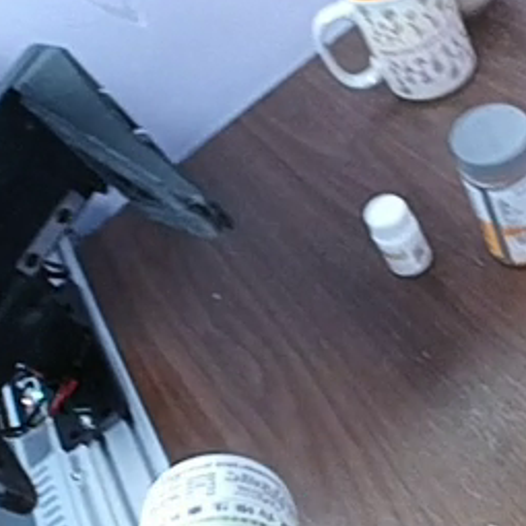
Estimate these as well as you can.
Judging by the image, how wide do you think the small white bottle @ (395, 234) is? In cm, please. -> Around 3.5cm, I'd say.
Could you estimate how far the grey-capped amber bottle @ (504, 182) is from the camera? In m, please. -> Estimated at 0.398m.
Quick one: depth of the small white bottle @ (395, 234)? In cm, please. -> The small white bottle @ (395, 234) sits about 47.5cm away.
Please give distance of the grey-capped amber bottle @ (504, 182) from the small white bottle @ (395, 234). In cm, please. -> It's about 9.7cm.
